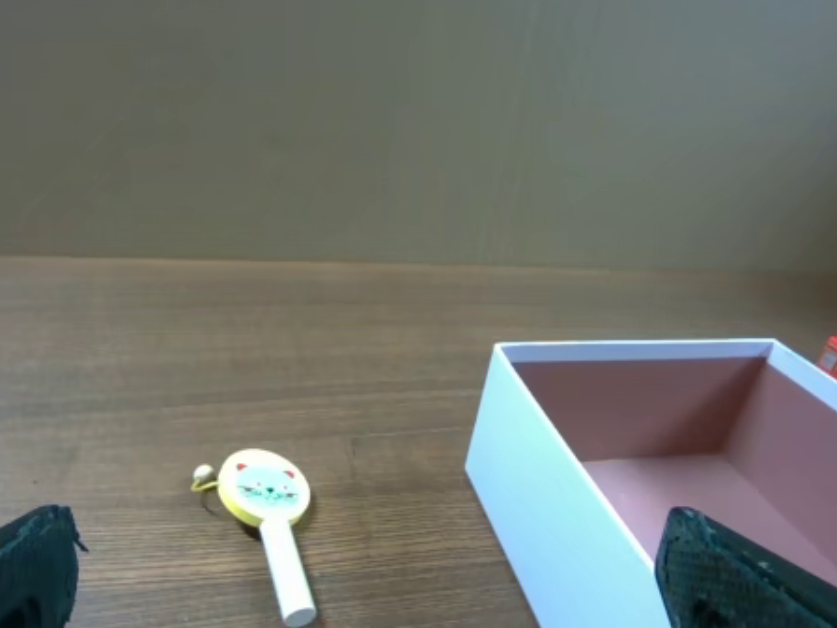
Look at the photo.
To centre the white container seen at [628, 430] in a zoomed-in view, which direction should the image itself be dragged, right or left? Format: JSON
Answer: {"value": "left"}
If the cat-faced rattle seen at [264, 490] swapped spots with whatever lies at the centre of the frame, would the cat-faced rattle seen at [264, 490] head left or right? Format: JSON
Answer: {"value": "right"}
Which half of the photo, right or left, would you crop off to keep the cat-faced rattle seen at [264, 490]? Format: JSON
Answer: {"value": "right"}
